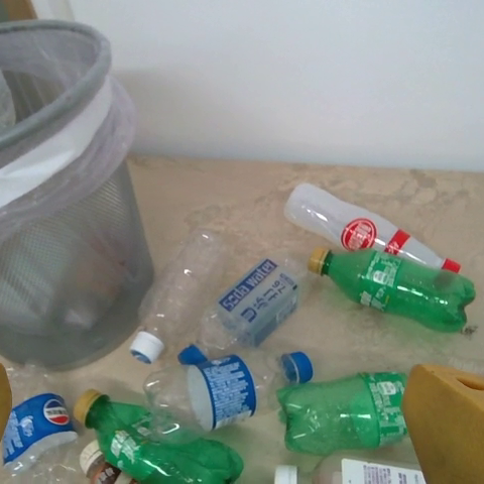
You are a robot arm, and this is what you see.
Quick question: the blue cap at [296, 363] or the blue label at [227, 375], which is closer to the gripper's fingertips? Answer: The blue label
Would you say the bin at [14, 229] or the yellow cap at [83, 403] is farther from the gripper's fingertips? Answer: The yellow cap
